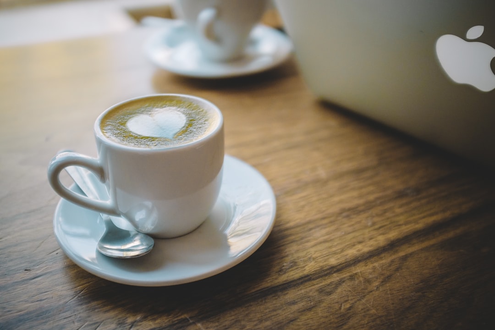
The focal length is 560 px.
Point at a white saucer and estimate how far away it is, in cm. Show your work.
Location: (186, 250)
Opposite edges: (71, 259), (273, 215)
Apparent size = sqrt((273 - 71)^2 + (259 - 215)^2) = 207 px
Physical size: about 12.3 cm
Depth = focal length * physical size / apparent size = 560 * 12.3 / 207 = 33.3 cm
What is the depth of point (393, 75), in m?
0.414
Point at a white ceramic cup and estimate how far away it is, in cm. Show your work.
Location: (153, 175)
Opposite edges: (51, 183), (222, 173)
Apparent size = sqrt((222 - 51)^2 + (183 - 173)^2) = 171 px
Physical size: about 9.9 cm
Depth = focal length * physical size / apparent size = 560 * 9.9 / 171 = 32.4 cm
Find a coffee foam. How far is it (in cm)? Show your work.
Location: (157, 123)
Opposite edges: (100, 126), (217, 120)
Apparent size = sqrt((217 - 100)^2 + (126 - 120)^2) = 117 px
Physical size: about 7.2 cm
Depth = focal length * physical size / apparent size = 560 * 7.2 / 117 = 34.5 cm
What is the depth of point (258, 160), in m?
0.435
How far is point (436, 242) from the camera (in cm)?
34.3
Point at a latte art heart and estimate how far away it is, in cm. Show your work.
Location: (158, 123)
Opposite edges: (127, 126), (186, 120)
Apparent size = sqrt((186 - 127)^2 + (126 - 120)^2) = 59 px
Physical size: about 3.7 cm
Depth = focal length * physical size / apparent size = 560 * 3.7 / 59 = 35.1 cm
